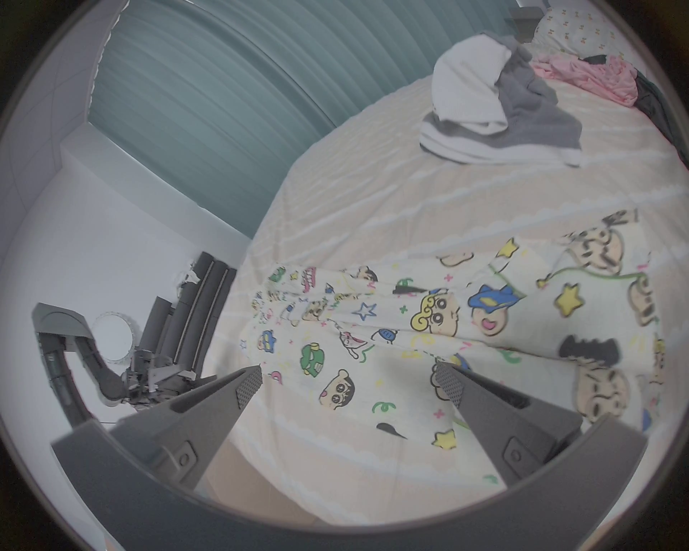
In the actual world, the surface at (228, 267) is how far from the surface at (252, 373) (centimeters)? 225 cm
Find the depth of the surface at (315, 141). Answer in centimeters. 123 cm
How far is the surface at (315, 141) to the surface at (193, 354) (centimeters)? 216 cm
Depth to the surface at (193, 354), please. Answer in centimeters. 138 cm
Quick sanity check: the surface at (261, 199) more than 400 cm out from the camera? No
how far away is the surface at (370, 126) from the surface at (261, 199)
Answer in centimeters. 150 cm
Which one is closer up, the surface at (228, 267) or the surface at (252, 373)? The surface at (252, 373)
